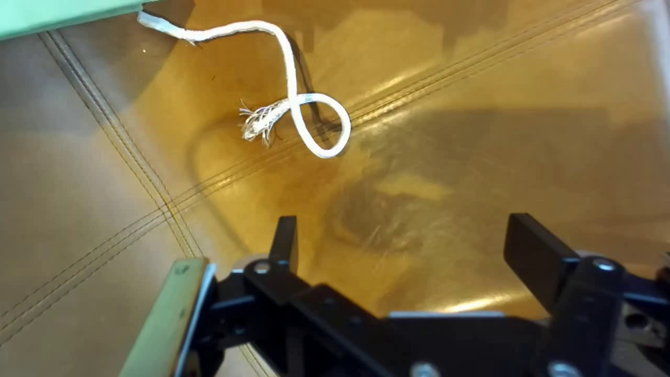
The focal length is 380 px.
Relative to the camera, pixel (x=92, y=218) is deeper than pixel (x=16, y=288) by 4.4 cm.
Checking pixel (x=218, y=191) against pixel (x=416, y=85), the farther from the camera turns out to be pixel (x=218, y=191).
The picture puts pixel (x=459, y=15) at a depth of 26.5 cm.
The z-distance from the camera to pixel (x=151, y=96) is 30.4 cm.
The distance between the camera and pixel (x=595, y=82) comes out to 26.9 cm.
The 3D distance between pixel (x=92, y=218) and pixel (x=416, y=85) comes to 25.3 cm.
